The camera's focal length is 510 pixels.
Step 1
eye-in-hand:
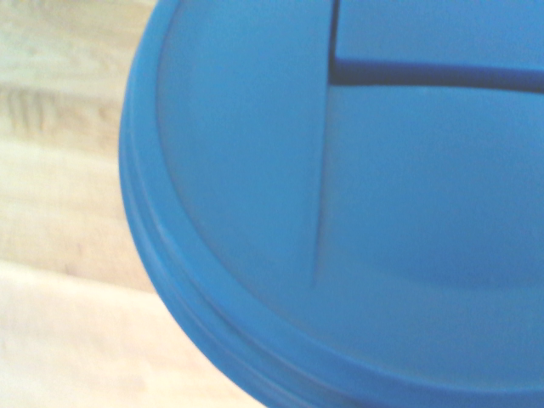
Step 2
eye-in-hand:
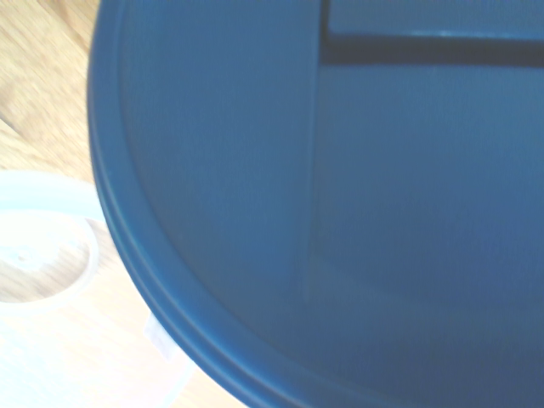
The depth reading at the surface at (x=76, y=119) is 27.4 cm.
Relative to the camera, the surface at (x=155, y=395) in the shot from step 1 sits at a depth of 35.0 cm.
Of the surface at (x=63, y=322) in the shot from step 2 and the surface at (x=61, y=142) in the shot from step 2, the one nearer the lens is the surface at (x=61, y=142) in the shot from step 2.
